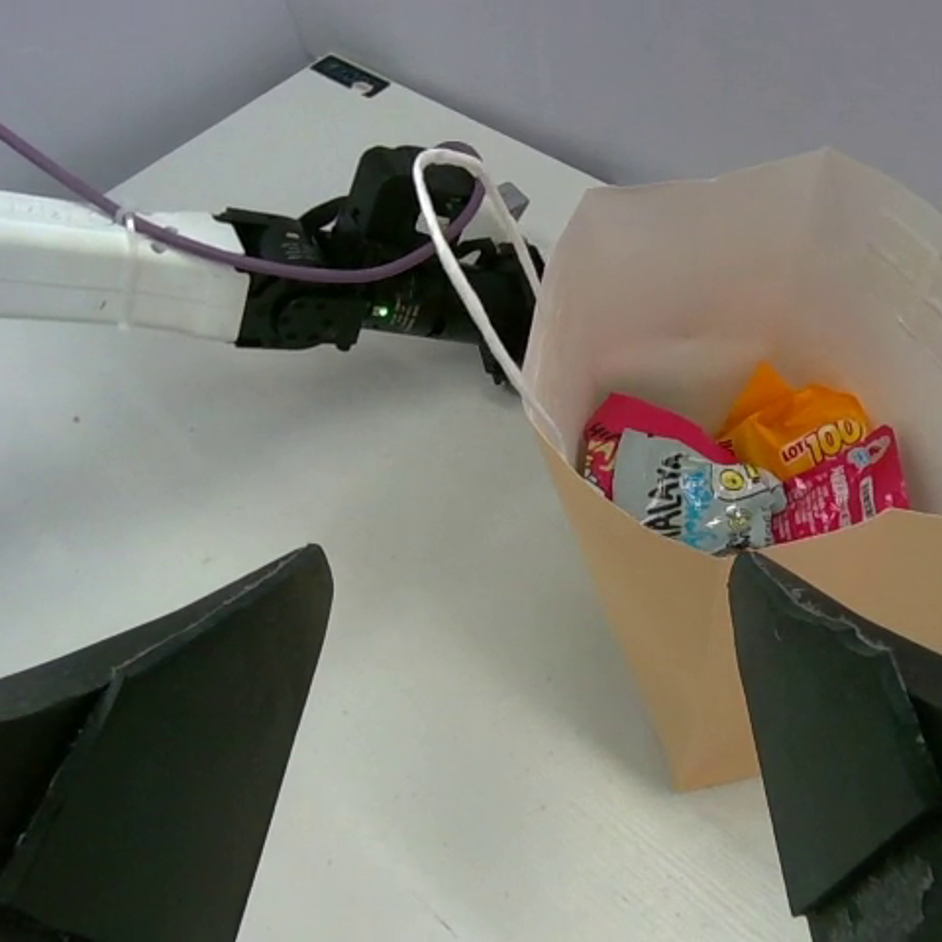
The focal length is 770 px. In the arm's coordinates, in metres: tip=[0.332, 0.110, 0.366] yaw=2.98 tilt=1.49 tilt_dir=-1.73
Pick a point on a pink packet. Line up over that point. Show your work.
Pink packet: at (842, 491)
Where the gripper would land: (587, 858)
Error right in the picture ≈ 0.135 m
Error up in the picture ≈ 0.146 m
Picture right, in the arm's axes = (cos(yaw), sin(yaw)) = (cos(2.98), sin(2.98)) = (-0.987, 0.161)
Picture up, in the arm's axes = (-sin(yaw), cos(yaw)) = (-0.161, -0.987)
Move = error right * picture right + error up * picture up = 0.135 * (-0.987, 0.161) + 0.146 * (-0.161, -0.987) = (-0.157, -0.122) m
Target = tip + move = (0.332, 0.110) + (-0.157, -0.122) = (0.175, -0.012) m
Distance to move = sqrt((-0.157)^2 + (-0.122)^2) = 0.199 m
Lined up already (within 0.02 m)? 0.199 >= 0.02, so no
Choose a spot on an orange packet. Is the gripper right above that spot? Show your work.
Orange packet: at (785, 430)
Where the gripper would land: (587, 858)
Error right in the picture ≈ 0.112 m
Error up in the picture ≈ 0.183 m
Picture right, in the arm's axes = (cos(yaw), sin(yaw)) = (cos(2.98), sin(2.98)) = (-0.987, 0.161)
Picture up, in the arm's axes = (-sin(yaw), cos(yaw)) = (-0.161, -0.987)
Move = error right * picture right + error up * picture up = 0.112 * (-0.987, 0.161) + 0.183 * (-0.161, -0.987) = (-0.140, -0.163) m
Target = tip + move = (0.332, 0.110) + (-0.140, -0.163) = (0.192, -0.053) m
Distance to move = sqrt((-0.140)^2 + (-0.163)^2) = 0.215 m
Lined up (within 0.02 m)? 0.215 >= 0.02, so no
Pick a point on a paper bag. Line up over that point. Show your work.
Paper bag: at (803, 263)
Where the gripper would land: (587, 858)
Error right in the picture ≈ 0.118 m
Error up in the picture ≈ 0.236 m
Picture right, in the arm's axes = (cos(yaw), sin(yaw)) = (cos(2.98), sin(2.98)) = (-0.987, 0.161)
Picture up, in the arm's axes = (-sin(yaw), cos(yaw)) = (-0.161, -0.987)
Move = error right * picture right + error up * picture up = 0.118 * (-0.987, 0.161) + 0.236 * (-0.161, -0.987) = (-0.154, -0.214) m
Target = tip + move = (0.332, 0.110) + (-0.154, -0.214) = (0.178, -0.104) m
Distance to move = sqrt((-0.154)^2 + (-0.214)^2) = 0.264 m
Lined up already (within 0.02 m)? 0.264 >= 0.02, so no
